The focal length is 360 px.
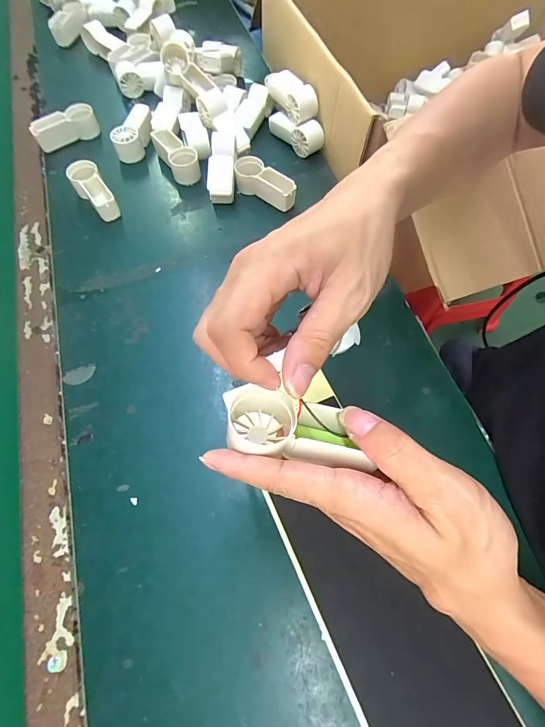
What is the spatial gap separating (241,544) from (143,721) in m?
0.137

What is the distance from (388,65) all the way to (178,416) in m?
1.176

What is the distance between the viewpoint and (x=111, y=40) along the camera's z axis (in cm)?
65.5

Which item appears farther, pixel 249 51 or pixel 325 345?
pixel 249 51

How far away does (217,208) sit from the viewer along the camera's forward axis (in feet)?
1.607

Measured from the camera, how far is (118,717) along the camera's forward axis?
26.9 centimetres

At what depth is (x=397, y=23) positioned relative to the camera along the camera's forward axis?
0.854 meters

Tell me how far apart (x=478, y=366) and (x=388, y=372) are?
0.186 metres

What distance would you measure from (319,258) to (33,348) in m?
0.360

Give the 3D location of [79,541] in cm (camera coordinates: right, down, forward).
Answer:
(-17.0, 15.7, 31.6)

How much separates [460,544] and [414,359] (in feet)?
0.823

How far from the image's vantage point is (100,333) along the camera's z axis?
40.5 centimetres

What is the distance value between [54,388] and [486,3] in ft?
4.242

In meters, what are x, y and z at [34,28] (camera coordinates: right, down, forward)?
(-0.463, -0.652, 0.695)

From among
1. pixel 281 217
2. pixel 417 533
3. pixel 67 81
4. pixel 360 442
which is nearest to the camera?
pixel 417 533

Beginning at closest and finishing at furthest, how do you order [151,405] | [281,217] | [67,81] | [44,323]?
[151,405], [44,323], [281,217], [67,81]

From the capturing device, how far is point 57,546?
1.026ft

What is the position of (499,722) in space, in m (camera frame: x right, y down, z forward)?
(0.167, 0.265, 0.263)

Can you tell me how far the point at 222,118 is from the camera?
505 mm

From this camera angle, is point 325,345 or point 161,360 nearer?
point 325,345

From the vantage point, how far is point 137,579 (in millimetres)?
304

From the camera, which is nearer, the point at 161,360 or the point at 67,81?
the point at 161,360

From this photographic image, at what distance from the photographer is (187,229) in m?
0.476
